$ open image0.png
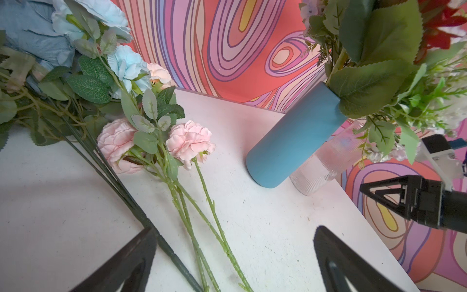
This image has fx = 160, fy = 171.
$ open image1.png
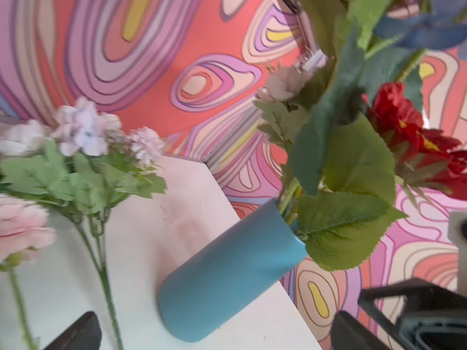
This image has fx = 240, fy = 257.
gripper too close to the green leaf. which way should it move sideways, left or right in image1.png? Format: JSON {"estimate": "left"}
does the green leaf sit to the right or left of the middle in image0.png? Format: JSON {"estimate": "right"}
